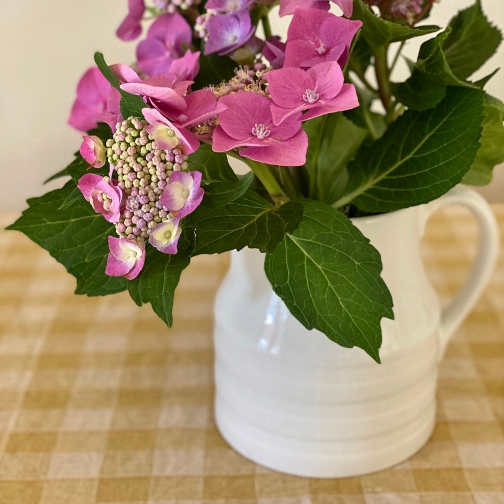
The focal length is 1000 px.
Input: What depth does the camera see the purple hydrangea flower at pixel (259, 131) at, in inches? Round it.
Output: 20 inches
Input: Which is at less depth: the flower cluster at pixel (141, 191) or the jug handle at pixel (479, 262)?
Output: the flower cluster
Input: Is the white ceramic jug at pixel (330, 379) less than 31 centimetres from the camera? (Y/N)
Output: N
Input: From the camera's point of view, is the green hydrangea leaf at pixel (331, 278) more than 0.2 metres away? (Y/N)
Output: Y
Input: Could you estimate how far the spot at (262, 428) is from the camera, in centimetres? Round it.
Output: 67 centimetres
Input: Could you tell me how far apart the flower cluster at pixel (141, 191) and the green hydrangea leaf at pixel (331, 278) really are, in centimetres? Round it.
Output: 12 centimetres
